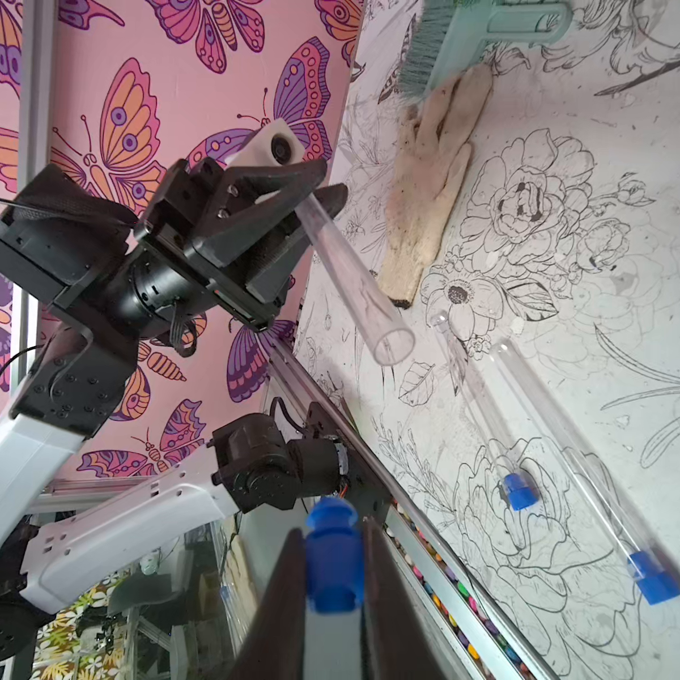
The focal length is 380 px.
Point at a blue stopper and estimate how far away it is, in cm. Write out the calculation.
Location: (332, 553)
Edges: (306, 556), (362, 554)
Span in pixels = √((362 - 306)² + (556 - 554)²) = 56 px
True span ≈ 1.2 cm
Depth = focal length · true span / span in pixels = 380 · 1.2 / 56 = 8.1 cm
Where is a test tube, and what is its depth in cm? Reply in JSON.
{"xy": [563, 440], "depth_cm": 24.6}
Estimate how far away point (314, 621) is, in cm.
50.4
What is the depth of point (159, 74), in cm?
54.1
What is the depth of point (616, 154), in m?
0.235
